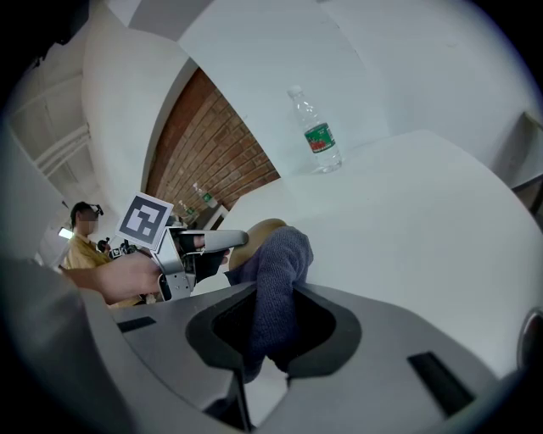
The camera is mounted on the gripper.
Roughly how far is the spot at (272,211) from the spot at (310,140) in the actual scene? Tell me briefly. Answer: I get 8.0 in.
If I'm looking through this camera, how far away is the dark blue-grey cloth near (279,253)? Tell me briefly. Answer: 4.1 in.
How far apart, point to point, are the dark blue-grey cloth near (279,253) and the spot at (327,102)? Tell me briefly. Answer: Straight line: 16.3 in.
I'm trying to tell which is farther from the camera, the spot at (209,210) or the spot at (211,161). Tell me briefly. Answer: The spot at (209,210).
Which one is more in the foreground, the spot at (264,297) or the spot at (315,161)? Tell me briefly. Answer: The spot at (264,297), it seems.
